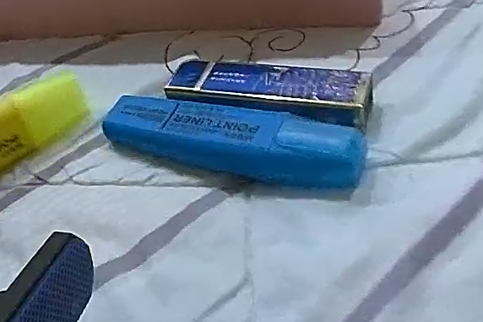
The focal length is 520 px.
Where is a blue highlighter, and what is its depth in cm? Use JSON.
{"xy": [272, 147], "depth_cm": 17.0}
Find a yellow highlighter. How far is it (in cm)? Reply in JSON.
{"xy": [46, 109], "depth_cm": 19.5}
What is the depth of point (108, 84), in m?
0.224
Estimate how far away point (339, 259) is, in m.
0.149
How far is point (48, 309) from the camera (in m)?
0.085
